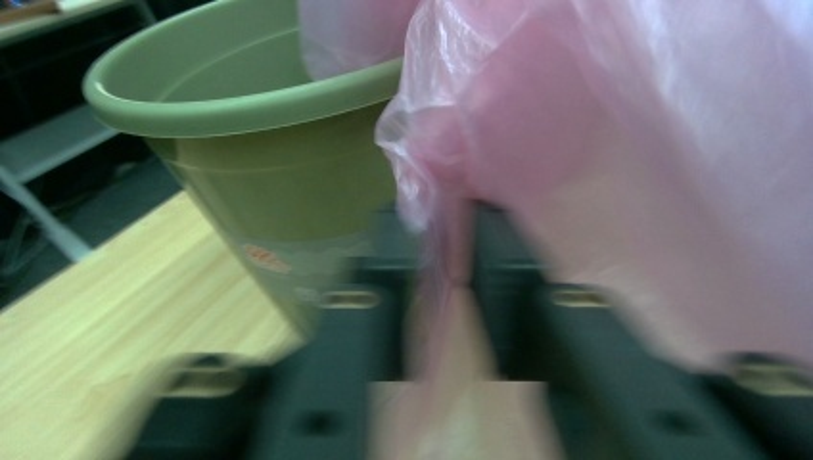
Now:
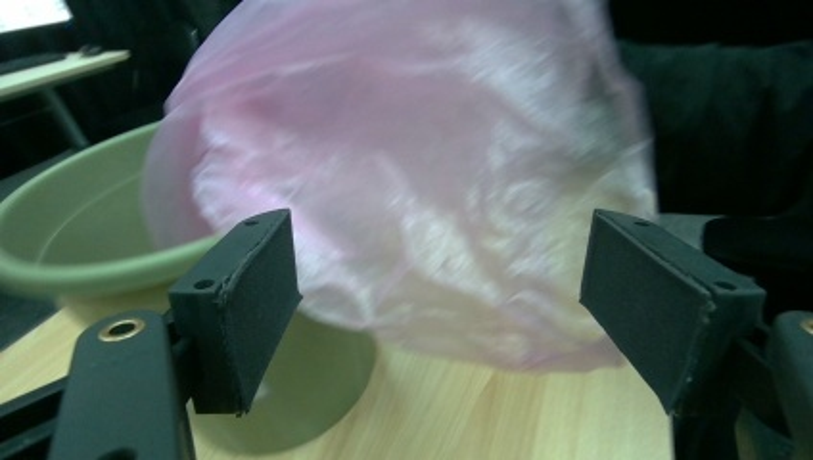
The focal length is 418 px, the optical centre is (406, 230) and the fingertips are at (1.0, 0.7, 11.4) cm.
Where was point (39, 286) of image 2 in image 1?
[158, 124]
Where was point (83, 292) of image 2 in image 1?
[219, 134]
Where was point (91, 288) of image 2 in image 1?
[234, 126]
